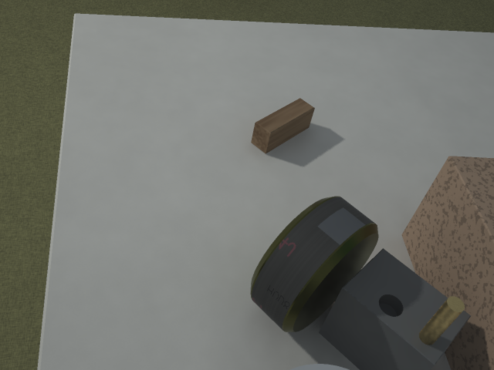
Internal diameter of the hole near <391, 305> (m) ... 0.014
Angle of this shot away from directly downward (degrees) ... 44
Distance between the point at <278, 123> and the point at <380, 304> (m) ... 0.188
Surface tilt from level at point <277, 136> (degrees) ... 90
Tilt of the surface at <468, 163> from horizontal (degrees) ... 0
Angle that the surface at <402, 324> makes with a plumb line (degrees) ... 90
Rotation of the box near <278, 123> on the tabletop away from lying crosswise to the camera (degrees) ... 45
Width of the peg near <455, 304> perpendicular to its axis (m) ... 0.009
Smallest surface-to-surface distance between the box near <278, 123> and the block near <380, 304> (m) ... 0.146
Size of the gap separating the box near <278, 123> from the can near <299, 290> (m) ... 0.109
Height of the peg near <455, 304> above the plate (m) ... 0.035
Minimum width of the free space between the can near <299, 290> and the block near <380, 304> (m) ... 0.005
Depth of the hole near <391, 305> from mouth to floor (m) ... 0.010
